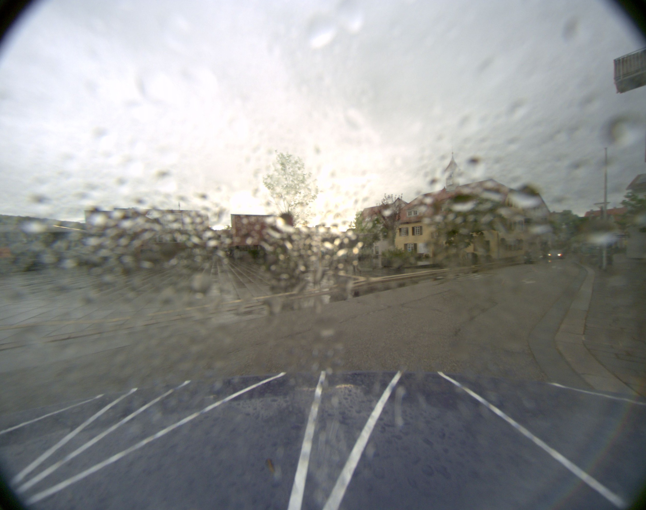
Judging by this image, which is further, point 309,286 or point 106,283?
point 106,283

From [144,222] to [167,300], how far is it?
52.7 m

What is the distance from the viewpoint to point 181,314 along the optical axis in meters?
6.61

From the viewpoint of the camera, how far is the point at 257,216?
51456 mm

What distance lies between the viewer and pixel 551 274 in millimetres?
15916

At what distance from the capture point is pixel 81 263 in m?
28.6

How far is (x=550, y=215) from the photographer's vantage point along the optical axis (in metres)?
70.2

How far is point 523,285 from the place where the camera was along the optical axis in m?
11.4

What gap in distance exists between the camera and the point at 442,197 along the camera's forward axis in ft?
132

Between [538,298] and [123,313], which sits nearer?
[123,313]

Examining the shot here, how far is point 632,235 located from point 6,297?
5706cm

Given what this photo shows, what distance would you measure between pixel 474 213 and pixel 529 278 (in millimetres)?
13025

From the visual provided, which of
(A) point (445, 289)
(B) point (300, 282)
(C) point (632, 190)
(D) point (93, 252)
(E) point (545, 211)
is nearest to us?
(A) point (445, 289)

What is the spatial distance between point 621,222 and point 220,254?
71.7 m

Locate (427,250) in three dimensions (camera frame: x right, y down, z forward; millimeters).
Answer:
(17613, -1255, 38881)

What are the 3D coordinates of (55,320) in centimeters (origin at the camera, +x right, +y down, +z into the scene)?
(-719, 169, 606)

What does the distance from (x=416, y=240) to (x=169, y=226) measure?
61819 millimetres

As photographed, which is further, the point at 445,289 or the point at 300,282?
the point at 300,282

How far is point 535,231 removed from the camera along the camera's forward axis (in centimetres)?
6104

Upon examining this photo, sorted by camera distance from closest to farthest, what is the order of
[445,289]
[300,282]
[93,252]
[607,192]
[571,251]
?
[445,289] < [300,282] < [607,192] < [93,252] < [571,251]

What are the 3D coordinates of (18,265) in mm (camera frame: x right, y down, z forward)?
(-27675, 705, 20499)

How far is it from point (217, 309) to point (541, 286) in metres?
14.4

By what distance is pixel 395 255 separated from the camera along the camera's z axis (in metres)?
18.3
